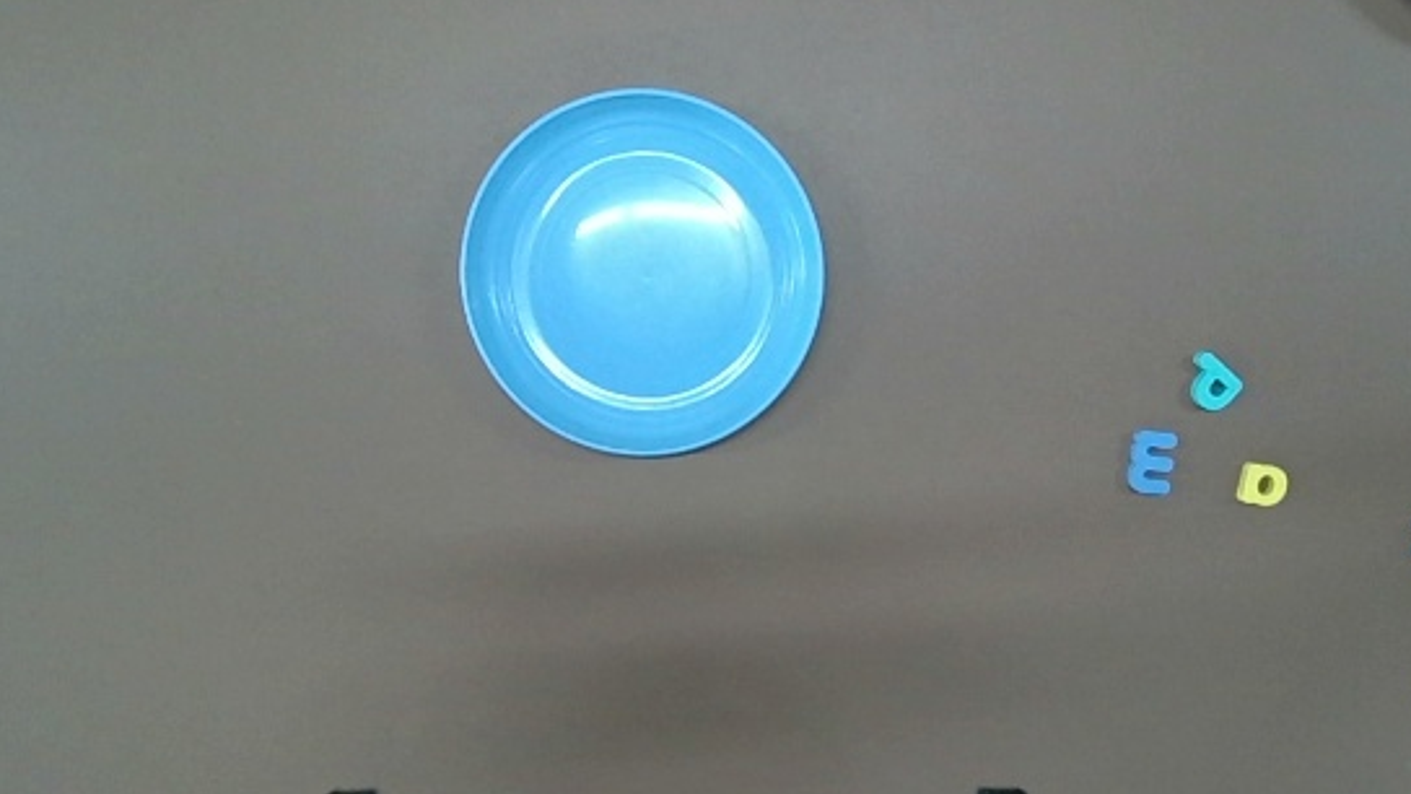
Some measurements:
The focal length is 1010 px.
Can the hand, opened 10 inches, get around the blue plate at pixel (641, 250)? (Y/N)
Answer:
Y
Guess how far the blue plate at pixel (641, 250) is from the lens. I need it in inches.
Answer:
22.1 inches
